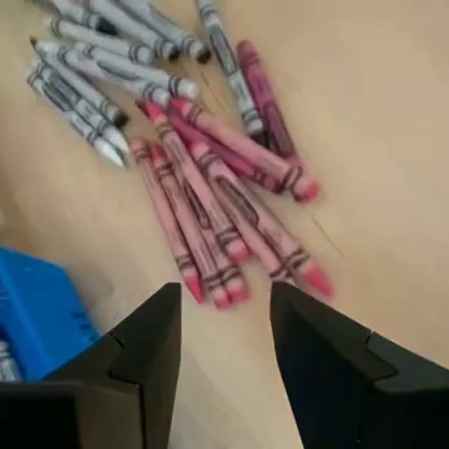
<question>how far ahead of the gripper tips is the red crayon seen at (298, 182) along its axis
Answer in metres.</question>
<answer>0.074 m</answer>
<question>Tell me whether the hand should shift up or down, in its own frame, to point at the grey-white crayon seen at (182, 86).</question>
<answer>up</answer>
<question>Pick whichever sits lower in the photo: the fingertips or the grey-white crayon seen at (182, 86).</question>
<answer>the fingertips</answer>
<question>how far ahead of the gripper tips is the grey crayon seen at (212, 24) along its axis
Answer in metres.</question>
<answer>0.129 m</answer>
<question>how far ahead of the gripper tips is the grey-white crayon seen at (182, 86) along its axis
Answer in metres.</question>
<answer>0.120 m</answer>
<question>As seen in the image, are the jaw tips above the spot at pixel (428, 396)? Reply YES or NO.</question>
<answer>YES</answer>
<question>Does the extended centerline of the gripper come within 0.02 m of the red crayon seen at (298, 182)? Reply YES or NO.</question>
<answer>NO</answer>
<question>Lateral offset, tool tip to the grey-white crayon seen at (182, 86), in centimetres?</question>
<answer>left 1.5 cm</answer>
